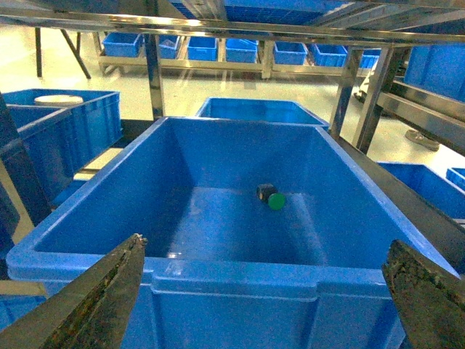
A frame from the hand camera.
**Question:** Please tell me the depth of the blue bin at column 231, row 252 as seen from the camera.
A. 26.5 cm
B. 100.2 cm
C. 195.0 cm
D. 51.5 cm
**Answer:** D.

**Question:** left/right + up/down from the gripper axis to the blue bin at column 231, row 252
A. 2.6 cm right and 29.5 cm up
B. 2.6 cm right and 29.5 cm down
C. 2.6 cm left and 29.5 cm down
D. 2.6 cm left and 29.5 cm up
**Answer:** C.

